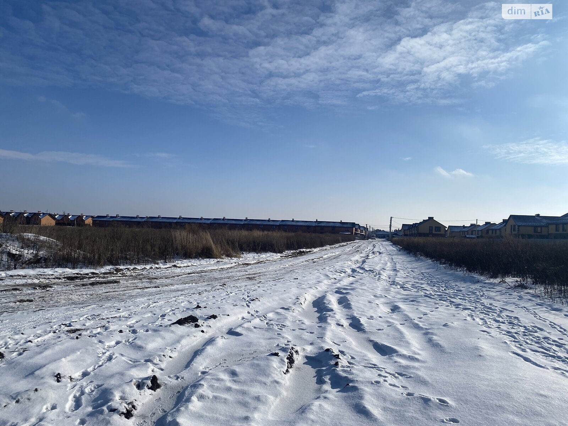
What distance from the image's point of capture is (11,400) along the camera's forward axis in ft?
10.1

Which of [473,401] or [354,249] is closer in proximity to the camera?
[473,401]

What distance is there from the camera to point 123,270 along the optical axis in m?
13.1

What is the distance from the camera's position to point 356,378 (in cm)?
392

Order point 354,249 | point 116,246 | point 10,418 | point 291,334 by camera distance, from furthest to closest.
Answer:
1. point 354,249
2. point 116,246
3. point 291,334
4. point 10,418

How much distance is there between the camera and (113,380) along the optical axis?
11.7 ft

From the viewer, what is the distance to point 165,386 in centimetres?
363

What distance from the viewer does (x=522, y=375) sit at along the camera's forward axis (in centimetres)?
404

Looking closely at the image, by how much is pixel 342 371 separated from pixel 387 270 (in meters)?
13.6

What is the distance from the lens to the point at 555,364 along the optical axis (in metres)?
4.50

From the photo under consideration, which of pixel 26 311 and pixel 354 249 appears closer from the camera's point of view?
pixel 26 311

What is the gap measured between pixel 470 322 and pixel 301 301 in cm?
345

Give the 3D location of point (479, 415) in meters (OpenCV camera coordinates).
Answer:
(1.74, 1.80, 3.13)

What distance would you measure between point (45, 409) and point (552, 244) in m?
18.1

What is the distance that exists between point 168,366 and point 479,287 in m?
10.4

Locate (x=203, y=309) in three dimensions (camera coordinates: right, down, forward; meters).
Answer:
(-1.49, 1.79, 6.56)

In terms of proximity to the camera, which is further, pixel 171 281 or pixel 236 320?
pixel 171 281

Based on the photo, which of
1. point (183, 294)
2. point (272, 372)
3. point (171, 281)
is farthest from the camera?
point (171, 281)

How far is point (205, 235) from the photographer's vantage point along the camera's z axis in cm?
2103

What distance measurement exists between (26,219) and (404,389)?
70.9 feet

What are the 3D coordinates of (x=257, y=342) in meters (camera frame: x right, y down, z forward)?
(-0.38, 1.85, 5.04)

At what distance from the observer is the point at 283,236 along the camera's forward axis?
33.2 metres

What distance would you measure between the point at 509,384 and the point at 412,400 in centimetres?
121
